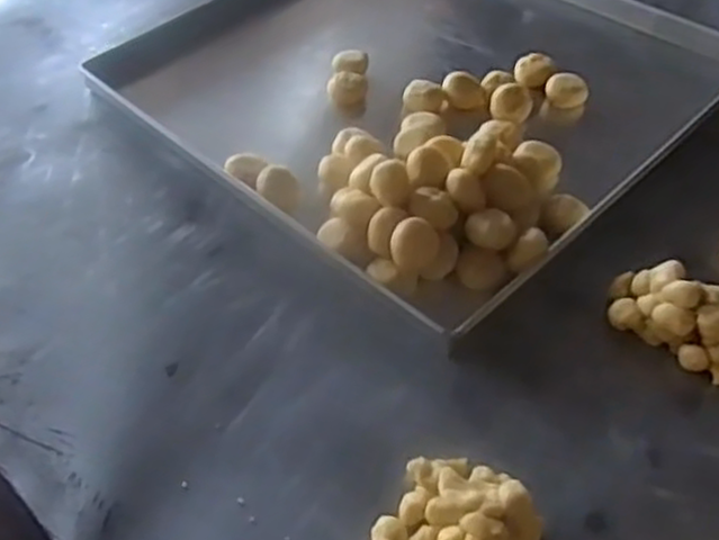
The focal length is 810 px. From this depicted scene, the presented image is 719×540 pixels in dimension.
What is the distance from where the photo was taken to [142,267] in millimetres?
668

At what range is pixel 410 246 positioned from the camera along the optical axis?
0.649 meters

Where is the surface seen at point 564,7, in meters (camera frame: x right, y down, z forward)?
(0.230, -0.304, 0.946)

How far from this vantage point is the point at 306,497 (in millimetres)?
550

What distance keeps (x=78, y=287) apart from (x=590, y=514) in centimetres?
41.7

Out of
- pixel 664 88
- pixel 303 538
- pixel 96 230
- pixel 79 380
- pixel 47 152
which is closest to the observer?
pixel 303 538

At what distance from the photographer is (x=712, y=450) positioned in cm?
58.8

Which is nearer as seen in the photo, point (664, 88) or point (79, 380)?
point (79, 380)

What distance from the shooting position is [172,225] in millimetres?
703

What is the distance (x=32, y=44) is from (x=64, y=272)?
14.96 inches

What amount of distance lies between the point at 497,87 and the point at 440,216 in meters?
0.211

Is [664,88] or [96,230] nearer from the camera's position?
[96,230]

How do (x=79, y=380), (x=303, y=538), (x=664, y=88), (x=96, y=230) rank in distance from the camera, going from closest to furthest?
(x=303, y=538) → (x=79, y=380) → (x=96, y=230) → (x=664, y=88)

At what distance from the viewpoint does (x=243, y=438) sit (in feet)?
1.893

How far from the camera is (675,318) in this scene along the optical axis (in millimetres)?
615

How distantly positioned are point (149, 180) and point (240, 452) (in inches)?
11.65

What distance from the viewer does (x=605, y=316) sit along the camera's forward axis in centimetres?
65.2

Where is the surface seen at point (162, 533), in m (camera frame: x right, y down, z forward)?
(-0.130, 0.170, 0.525)

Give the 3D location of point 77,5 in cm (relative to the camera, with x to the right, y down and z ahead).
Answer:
(-35.6, -33.3, 95.6)

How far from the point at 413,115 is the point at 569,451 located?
0.354 meters

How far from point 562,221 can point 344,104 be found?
0.834 feet

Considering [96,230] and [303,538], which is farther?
[96,230]

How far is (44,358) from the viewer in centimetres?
61.2
